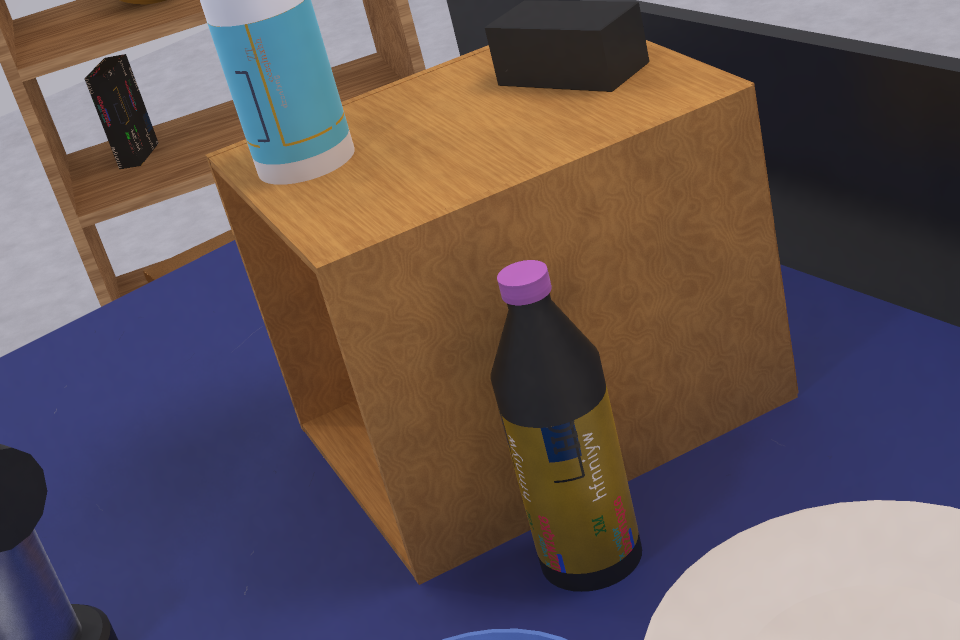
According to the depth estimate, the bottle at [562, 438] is 869 mm from the camera.
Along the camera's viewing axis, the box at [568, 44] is 983 mm out.
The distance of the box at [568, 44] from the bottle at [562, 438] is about 281 mm.
